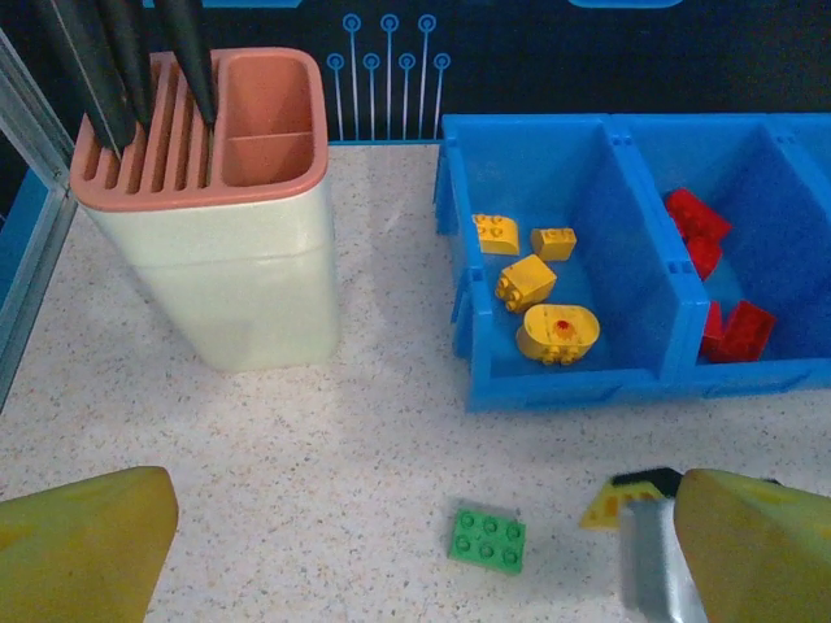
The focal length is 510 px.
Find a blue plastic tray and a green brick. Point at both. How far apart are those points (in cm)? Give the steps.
Blue plastic tray: at (592, 174), depth ≈ 45.7 cm
Green brick: at (488, 541), depth ≈ 34.2 cm
Gap across the image ≈ 30.2 cm
Depth gap = 45.7 - 34.2 = 11.5 cm
Straight-line distance = √(gap across the image² + depth gap²) = √(30.2² + 11.5²) = 32.3 cm
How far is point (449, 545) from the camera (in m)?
0.356
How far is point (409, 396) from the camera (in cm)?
41.5
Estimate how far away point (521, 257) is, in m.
0.494
